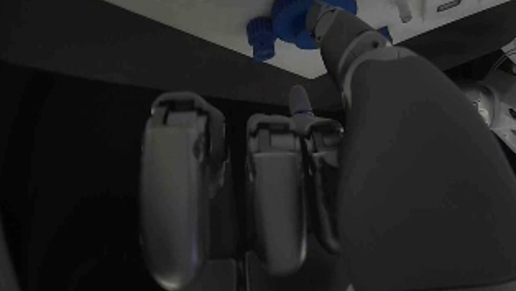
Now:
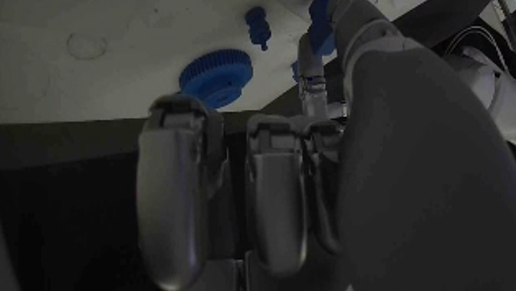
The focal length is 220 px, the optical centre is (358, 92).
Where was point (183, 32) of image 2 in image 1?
out of view
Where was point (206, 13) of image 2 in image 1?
out of view
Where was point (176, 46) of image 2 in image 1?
out of view
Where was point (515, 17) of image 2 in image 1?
out of view
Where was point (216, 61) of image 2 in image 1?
out of view
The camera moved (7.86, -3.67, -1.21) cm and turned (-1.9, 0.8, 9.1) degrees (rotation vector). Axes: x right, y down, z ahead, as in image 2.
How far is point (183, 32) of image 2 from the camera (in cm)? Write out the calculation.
Same point in image 1: out of view, so can't triangulate
Depth ≈ 10.4 cm
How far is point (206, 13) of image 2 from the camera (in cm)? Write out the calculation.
Same point in image 1: out of view, so can't triangulate
Depth ≈ 10.5 cm
